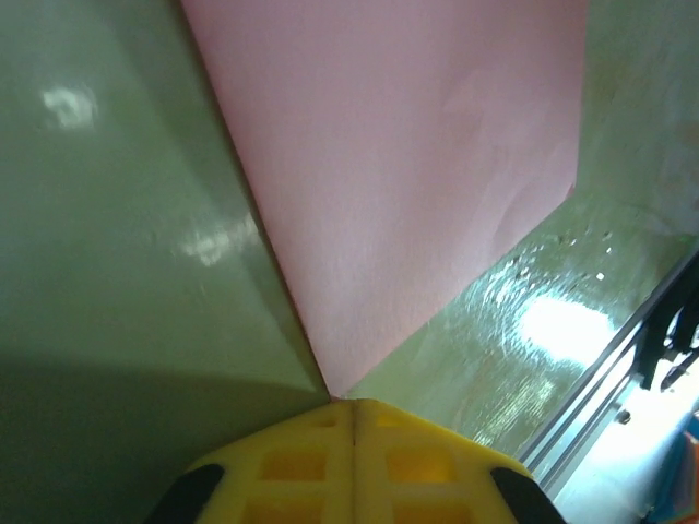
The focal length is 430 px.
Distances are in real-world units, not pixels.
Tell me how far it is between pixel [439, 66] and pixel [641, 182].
approx 5.5 inches
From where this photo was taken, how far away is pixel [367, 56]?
Maybe 2.7 inches.
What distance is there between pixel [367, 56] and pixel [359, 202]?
~0.9 inches
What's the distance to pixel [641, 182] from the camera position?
The camera is 6.8 inches from pixel [641, 182].
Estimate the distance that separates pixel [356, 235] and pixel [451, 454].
approx 1.6 inches
